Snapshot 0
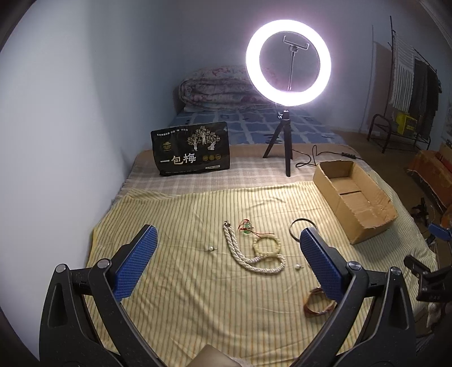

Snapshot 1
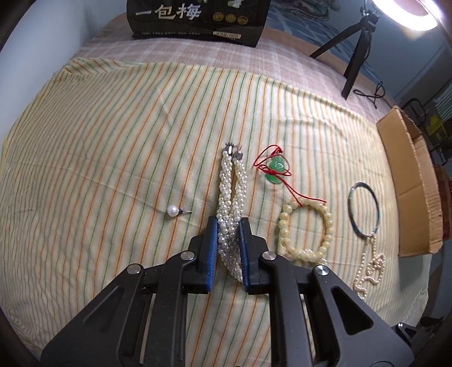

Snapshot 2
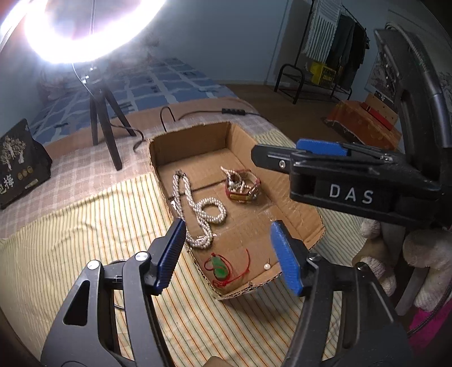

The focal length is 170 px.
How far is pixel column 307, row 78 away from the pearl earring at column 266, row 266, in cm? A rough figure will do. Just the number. 201
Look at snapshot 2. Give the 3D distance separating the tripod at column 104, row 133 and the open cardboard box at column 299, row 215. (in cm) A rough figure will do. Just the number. 37
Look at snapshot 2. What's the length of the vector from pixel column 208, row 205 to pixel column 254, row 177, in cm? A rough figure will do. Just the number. 9
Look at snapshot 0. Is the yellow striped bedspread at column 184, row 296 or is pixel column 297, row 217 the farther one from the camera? pixel column 297, row 217
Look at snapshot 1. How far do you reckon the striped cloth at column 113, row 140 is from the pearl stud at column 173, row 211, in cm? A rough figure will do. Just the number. 9
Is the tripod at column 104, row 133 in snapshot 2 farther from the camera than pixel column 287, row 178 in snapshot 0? No
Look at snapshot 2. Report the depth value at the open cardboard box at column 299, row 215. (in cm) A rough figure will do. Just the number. 24
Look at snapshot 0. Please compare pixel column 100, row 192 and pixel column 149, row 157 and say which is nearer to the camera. pixel column 100, row 192
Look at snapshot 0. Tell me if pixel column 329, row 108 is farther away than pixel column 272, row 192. Yes
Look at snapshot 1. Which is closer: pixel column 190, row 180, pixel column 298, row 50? pixel column 190, row 180
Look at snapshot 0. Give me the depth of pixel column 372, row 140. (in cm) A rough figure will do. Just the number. 158
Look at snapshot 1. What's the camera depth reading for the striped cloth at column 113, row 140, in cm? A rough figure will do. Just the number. 13
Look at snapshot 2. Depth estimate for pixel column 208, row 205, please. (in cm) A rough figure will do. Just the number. 27
